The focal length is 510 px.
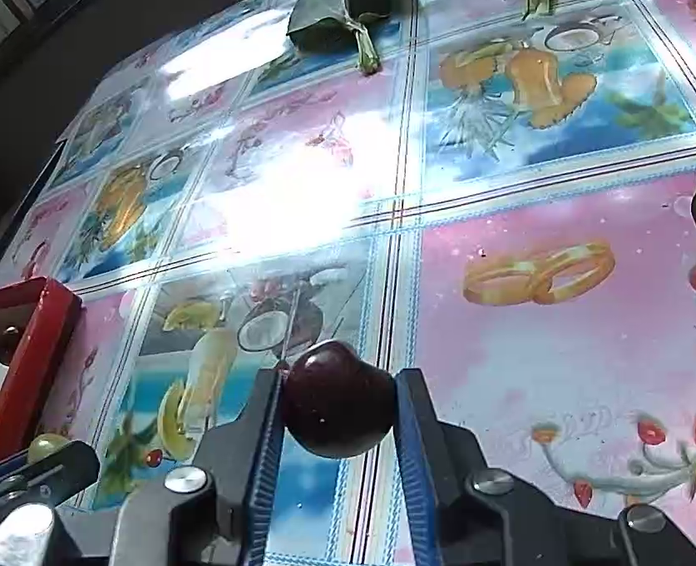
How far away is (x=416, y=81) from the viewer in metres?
0.269

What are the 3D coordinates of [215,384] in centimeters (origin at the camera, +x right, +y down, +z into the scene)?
(-5.5, 4.3, 20.6)

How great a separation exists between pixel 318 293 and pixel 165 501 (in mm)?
141

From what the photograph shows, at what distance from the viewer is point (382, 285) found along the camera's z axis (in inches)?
7.72

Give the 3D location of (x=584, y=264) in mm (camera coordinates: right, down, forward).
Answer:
(80, -6, 161)

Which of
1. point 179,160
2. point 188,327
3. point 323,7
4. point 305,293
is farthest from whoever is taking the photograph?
point 323,7

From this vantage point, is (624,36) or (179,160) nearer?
(624,36)

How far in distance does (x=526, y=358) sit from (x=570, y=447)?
0.033 m

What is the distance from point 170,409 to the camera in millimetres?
210

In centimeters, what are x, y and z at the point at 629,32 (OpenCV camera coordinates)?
(15.0, -12.9, 21.6)

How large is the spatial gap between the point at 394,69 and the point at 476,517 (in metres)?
0.270

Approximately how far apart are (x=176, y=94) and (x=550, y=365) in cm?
42.7

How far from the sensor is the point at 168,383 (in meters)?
0.220

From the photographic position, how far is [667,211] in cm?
15.5

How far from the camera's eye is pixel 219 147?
0.331m

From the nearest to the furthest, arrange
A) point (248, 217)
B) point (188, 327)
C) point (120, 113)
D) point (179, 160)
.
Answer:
1. point (188, 327)
2. point (248, 217)
3. point (179, 160)
4. point (120, 113)

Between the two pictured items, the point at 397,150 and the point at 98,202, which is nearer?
the point at 397,150

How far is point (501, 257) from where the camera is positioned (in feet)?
0.585

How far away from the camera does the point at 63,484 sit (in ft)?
0.540

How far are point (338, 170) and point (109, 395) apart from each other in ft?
0.535

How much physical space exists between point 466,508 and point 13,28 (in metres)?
2.068

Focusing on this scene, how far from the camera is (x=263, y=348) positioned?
0.674 feet

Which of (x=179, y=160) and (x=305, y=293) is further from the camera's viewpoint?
(x=179, y=160)
